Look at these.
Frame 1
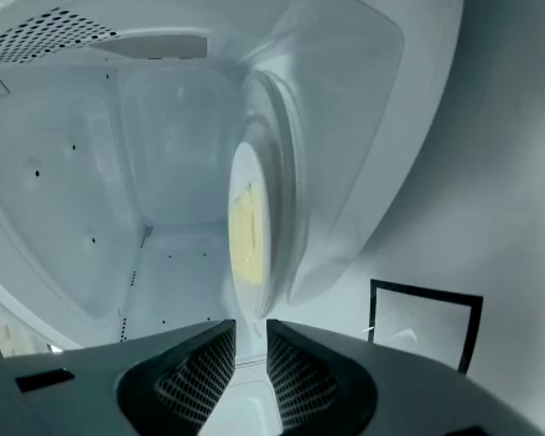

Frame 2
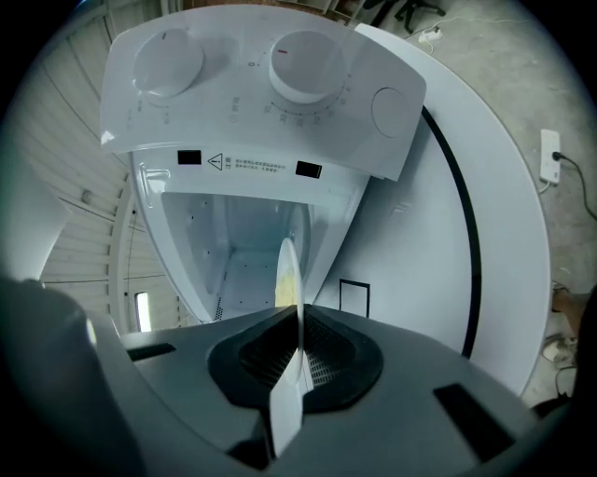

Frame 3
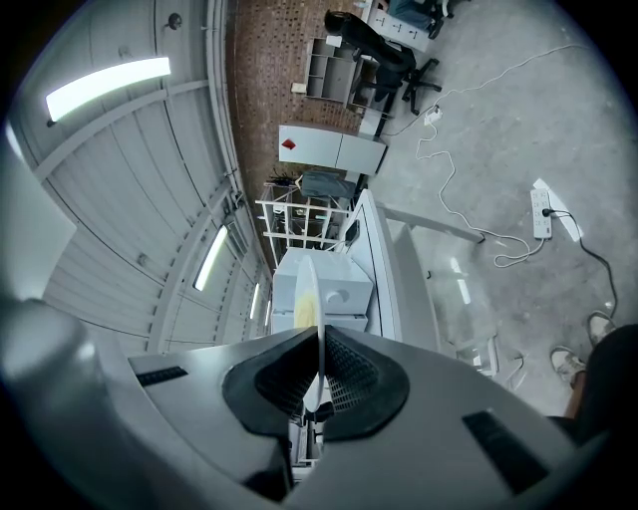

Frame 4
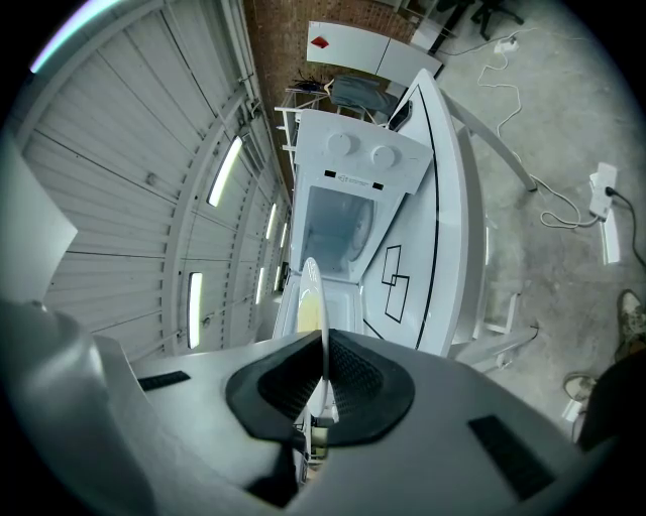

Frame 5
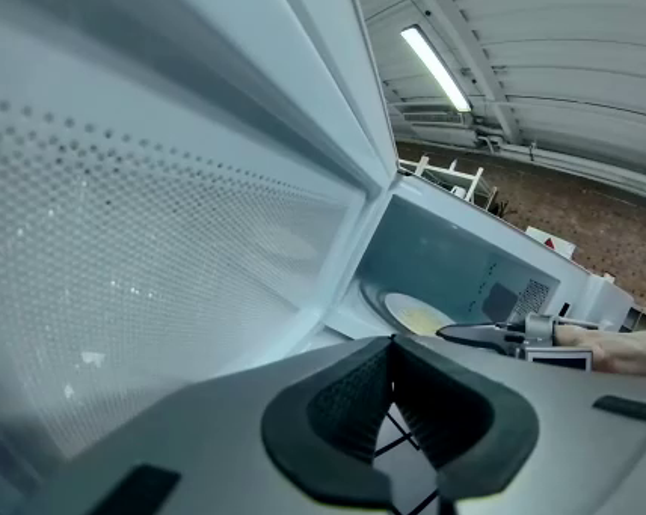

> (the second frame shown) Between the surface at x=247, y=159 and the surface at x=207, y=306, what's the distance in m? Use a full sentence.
Going straight from the surface at x=247, y=159 to the surface at x=207, y=306 covers 0.271 m.
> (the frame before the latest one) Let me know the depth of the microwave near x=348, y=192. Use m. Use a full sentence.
In camera coordinates, the microwave near x=348, y=192 has a depth of 0.307 m.
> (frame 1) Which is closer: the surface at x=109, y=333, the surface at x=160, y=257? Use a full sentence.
In the depth comparison of the surface at x=109, y=333 and the surface at x=160, y=257, the closer one is the surface at x=109, y=333.
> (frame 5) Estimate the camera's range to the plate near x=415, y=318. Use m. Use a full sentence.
Measured from the camera, the plate near x=415, y=318 is 0.345 m away.
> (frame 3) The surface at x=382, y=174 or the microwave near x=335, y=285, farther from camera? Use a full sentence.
Between the surface at x=382, y=174 and the microwave near x=335, y=285, the object deeper in the scene is the surface at x=382, y=174.
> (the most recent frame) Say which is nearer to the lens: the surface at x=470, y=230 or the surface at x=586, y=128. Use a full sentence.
Of the two, the surface at x=470, y=230 and the surface at x=586, y=128, the one nearest the camera is the surface at x=470, y=230.
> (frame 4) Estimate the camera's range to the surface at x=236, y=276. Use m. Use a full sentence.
The surface at x=236, y=276 sits 3.481 m from the camera.
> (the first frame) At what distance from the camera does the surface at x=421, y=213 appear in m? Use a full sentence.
The range from the camera to the surface at x=421, y=213 is 0.084 m.
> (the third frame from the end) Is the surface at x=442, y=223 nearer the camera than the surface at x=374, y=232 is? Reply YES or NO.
NO
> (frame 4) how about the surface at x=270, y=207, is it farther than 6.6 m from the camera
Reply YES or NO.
NO
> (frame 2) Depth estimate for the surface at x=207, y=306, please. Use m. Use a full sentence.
The surface at x=207, y=306 sits 0.229 m from the camera.
